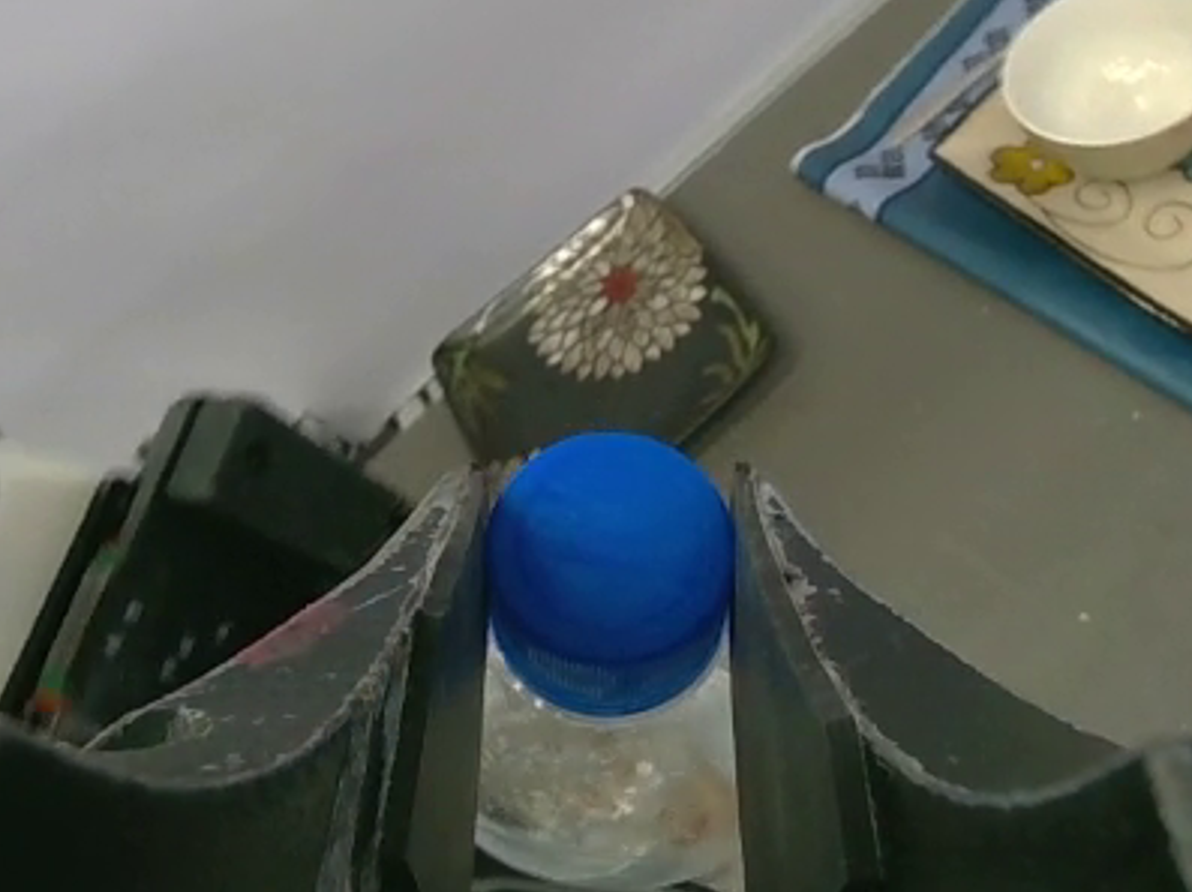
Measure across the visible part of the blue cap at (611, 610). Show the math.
Physical size ≈ 3.2 cm
Opposite edges: (611, 433), (611, 713)
Size in pixels = 713 - 433 = 280 px
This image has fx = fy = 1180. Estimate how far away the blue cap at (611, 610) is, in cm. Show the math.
Depth = focal length × physical size / size in pixels = 1180 × 3.2 / 280 = 13.5 cm
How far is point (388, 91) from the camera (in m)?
0.751
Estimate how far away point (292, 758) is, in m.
0.065
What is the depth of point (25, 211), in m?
0.677
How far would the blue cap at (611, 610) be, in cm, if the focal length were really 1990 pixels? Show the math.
Depth = focal length × physical size / size in pixels = 1990 × 3.2 / 280 = 22.7 cm
